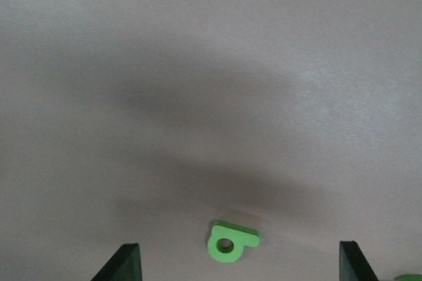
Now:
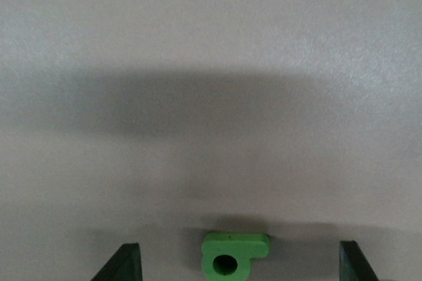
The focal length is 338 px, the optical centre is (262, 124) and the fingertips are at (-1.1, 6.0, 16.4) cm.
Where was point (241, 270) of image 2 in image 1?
[235, 253]
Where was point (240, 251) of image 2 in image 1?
[237, 238]
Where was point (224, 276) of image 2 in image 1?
[222, 253]
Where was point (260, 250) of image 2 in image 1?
[252, 241]
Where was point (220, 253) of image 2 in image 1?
[222, 237]
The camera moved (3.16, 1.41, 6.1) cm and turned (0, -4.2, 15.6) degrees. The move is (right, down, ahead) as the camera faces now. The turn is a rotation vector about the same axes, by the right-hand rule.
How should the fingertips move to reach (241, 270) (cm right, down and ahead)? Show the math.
Match in image 1: (235, 253)
Lens distortion: small
Without the rotation = (235, 253) rotated by (0, 4.2, -15.6) degrees = (295, 252)
Disparity in x = 295 - 241 = 54 px
Pixels from centre = 295 - 262 = 33 px
Depth = (focal length · move right - pixels from centre · move ahead) / disparity = (338 · 3.16 - 33 · 6.1) / 54 = (1068.08 - 201.3) / 54 = 866.78 / 54 = 16.1 cm
Right of the camera = (x - centre x) · depth / focal length = (241 - 262) · 16.1 / 338 = -1.0 cm
Down from the camera = (y - centre y) · depth / focal length = (270 - 124) · 16.1 / 338 = 7.0 cm
From the fingertips = (right, down, depth) - fingertips = (-1.0, 7.0, 16.1) - (-1.1, 6.0, 16.4) = (0.1, 1.0, -0.3) cm
Would the fingertips close on that exact spot? yes
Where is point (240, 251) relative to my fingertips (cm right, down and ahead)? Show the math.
Match in image 1: (237, 238)
Lens distortion: small
Without the rotation = (237, 238) rotated by (0, 4.2, -15.6) degrees = (293, 237)
Disparity in x = 293 - 240 = 53 px
Pixels from centre = 293 - 262 = 31 px
Depth = (focal length · move right - pixels from centre · move ahead) / disparity = (338 · 3.16 - 31 · 6.1) / 53 = (1068.08 - 189.1) / 53 = 878.98 / 53 = 16.6 cm
Right of the camera = (x - centre x) · depth / focal length = (240 - 262) · 16.6 / 338 = -1.1 cm
Down from the camera = (y - centre y) · depth / focal length = (251 - 124) · 16.6 / 338 = 6.2 cm
From the fingertips = (right, down, depth) - fingertips = (-1.1, 6.2, 16.6) - (-1.1, 6.0, 16.4) = (0.0, 0.2, 0.2) cm
Would the fingertips close on that exact spot? yes
